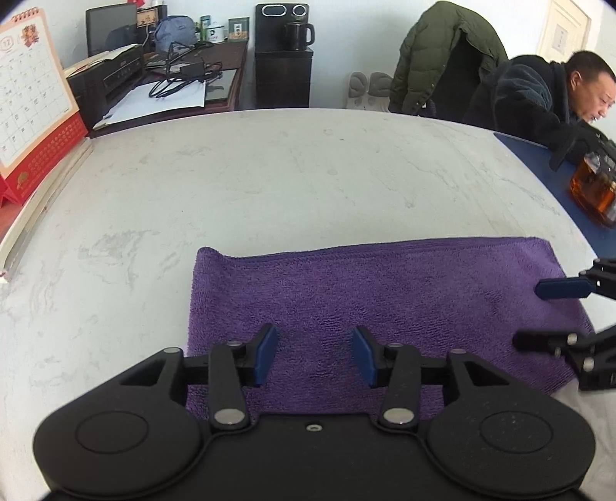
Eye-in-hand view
**What's the as-the-crow-flies distance from the purple towel near (385,308) to the pale marble-patterned table near (270,174)?
[a] 4 in [b] 7 in**
b

**Tell me which of point (523,250) and point (253,44) sits nearer to the lens.
[a] point (253,44) [b] point (523,250)**
b

**What's the range from the camera to point (506,258)?
[a] 3 in [b] 2 in [c] 5 in [d] 9 in**
d

**Give the depth of the pale marble-patterned table near (270,174) relative to the camera.
[a] 23 in [b] 51 in [c] 11 in [d] 5 in**
c

**Let me know the depth of point (344,370).
[a] 3 in [b] 11 in [c] 6 in [d] 19 in**
c

**How much farther from the viewer is point (256,217) than point (307,362)? Roughly is fine.**
3 in.

**What's the z-distance of the purple towel near (385,308) from the camera?
[a] 7 in [b] 2 in [c] 4 in**
a

**Please determine how far apart point (506,258) and point (256,217) are.
[a] 9 in [b] 16 in**
a

